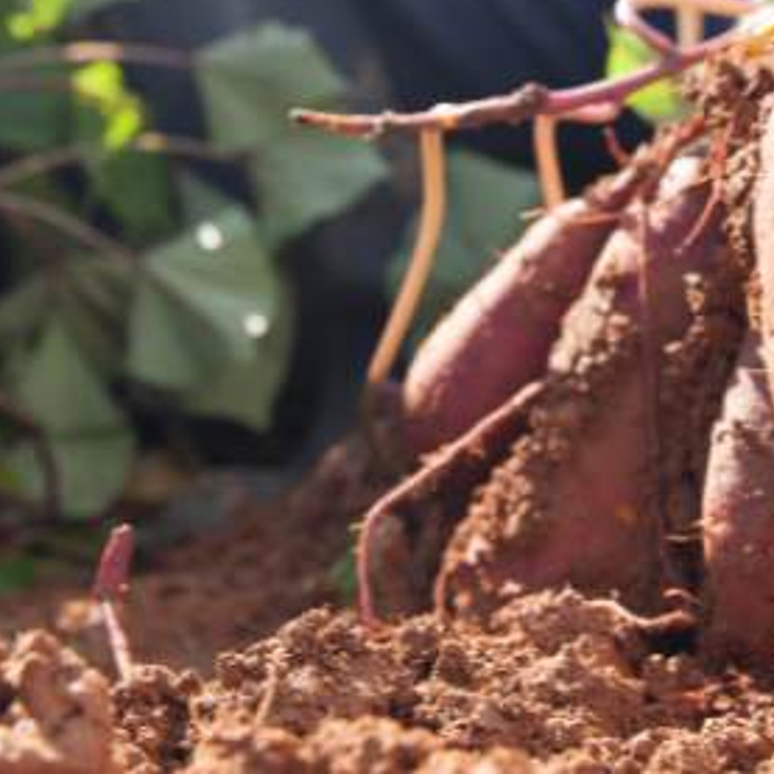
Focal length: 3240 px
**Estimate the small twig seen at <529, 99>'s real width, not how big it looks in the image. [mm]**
8

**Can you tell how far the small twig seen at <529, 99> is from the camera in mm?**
843

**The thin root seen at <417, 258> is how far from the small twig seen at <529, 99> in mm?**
98

